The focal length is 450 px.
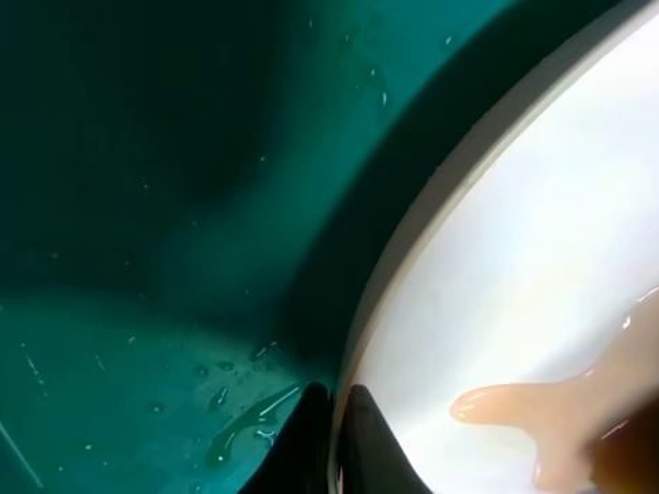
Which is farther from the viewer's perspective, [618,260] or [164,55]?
[618,260]

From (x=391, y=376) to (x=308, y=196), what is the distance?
0.166 feet

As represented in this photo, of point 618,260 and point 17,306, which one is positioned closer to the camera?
point 17,306

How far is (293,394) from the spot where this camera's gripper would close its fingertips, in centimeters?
1.3

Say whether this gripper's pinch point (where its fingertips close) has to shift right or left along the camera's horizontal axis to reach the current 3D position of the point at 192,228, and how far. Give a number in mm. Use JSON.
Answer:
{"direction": "left", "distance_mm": 25}

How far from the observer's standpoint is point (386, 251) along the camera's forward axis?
0.09 m

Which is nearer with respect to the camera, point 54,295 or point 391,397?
point 54,295

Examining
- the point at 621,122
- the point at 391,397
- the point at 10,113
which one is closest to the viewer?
the point at 10,113

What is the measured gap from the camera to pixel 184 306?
0.285 feet

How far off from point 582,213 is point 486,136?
0.03 meters

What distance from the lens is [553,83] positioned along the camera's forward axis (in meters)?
0.08

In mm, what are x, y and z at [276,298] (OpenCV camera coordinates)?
(-11, 10, 90)

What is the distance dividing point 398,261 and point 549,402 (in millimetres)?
71

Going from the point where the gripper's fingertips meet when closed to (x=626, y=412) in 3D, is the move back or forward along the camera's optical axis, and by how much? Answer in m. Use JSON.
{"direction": "forward", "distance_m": 0.035}

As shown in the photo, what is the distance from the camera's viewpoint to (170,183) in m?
0.07

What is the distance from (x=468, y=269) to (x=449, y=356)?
24mm

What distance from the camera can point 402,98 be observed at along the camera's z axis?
7.4cm

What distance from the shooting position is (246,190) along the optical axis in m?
0.08

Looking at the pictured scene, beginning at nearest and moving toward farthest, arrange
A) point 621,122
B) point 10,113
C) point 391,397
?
1. point 10,113
2. point 621,122
3. point 391,397

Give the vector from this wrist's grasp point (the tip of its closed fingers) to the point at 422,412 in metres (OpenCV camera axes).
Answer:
(0.023, 0.009, 0.019)

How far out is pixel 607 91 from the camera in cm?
8.1

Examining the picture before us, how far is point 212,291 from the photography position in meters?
0.09

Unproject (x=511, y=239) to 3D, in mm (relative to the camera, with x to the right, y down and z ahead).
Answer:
(38, -2, 93)

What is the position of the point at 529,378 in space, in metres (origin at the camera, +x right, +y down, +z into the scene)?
(0.053, 0.035, 0.116)

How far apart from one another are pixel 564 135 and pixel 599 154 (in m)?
0.01

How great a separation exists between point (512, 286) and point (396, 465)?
0.06 meters

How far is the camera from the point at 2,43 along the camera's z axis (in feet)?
0.20
